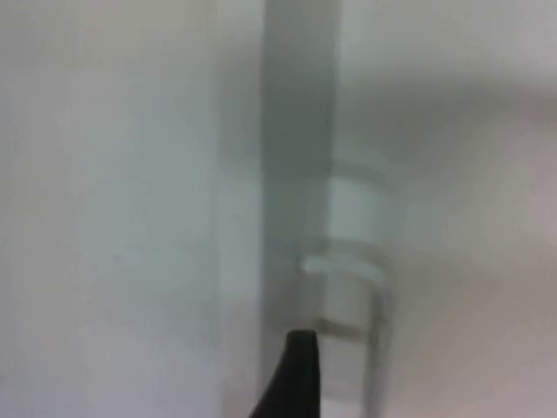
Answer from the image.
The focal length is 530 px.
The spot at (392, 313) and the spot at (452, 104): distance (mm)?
77 mm
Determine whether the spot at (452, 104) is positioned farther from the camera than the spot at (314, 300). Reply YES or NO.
NO
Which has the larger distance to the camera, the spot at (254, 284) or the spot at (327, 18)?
The spot at (254, 284)
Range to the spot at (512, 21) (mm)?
160 mm
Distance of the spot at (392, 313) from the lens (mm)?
198 mm
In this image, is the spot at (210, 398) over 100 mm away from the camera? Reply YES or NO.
YES
